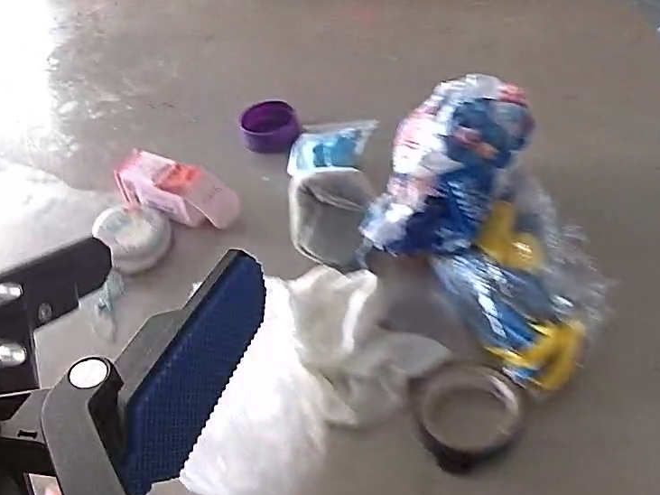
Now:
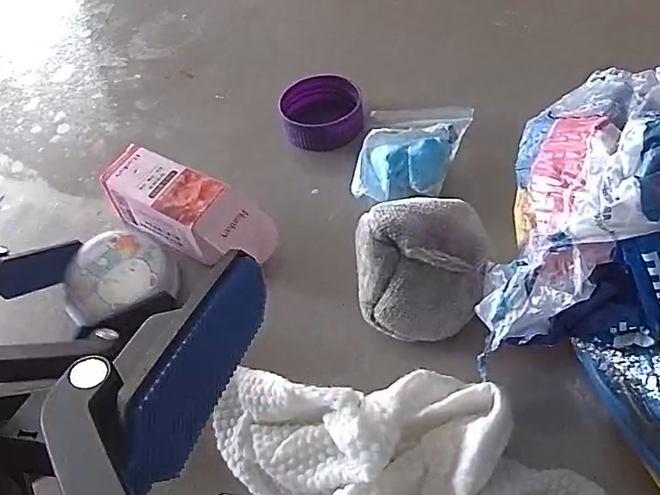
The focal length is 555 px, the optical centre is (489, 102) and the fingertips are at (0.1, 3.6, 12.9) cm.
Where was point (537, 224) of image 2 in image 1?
[394, 173]
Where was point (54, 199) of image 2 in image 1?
[73, 194]
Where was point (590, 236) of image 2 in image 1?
[418, 172]
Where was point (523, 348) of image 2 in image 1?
[392, 253]
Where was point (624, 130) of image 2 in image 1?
[441, 111]
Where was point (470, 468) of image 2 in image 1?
[354, 323]
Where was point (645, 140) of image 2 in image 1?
[452, 115]
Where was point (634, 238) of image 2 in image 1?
[444, 172]
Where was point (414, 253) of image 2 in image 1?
[324, 198]
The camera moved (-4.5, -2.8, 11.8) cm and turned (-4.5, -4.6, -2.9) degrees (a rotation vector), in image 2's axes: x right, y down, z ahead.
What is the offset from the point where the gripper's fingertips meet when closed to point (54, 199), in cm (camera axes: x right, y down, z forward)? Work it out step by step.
Same point in image 1: (73, 194)
Lens distortion: too large to triangulate
Depth: about 23.4 cm
Right of the camera: about -24.2 cm
Down from the camera: about 5.4 cm
Offset = (right, down, depth) - fingertips = (-24.2, 5.4, 23.4) - (0.1, 3.6, 12.9) = (-24.3, 1.8, 10.5) cm
Would the fingertips close on that exact spot? no
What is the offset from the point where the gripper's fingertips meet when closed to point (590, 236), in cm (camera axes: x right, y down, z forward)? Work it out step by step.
Same point in image 1: (418, 172)
Lens distortion: small
Corrected for the turn = (418, 172) rotated by (4.5, 4.6, 2.9) degrees = (461, 125)
Disparity in x = 461 - 590 = -129 px
Pixels from centre = 461 - 489 = -28 px
Depth = (focal length * move right - pixels from centre * move ahead) / disparity = (555 * (-4.5) - (-28) * 11.8) / (-129) = (-2497.5 - (-330.4)) / (-129) = -2167.1 / (-129) = 16.8 cm
Right of the camera: about 3.2 cm
Down from the camera: about 4.2 cm
Offset = (right, down, depth) - fingertips = (3.2, 4.2, 16.8) - (0.1, 3.6, 12.9) = (3.1, 0.6, 3.9) cm
Would the fingertips close on that exact spot? no
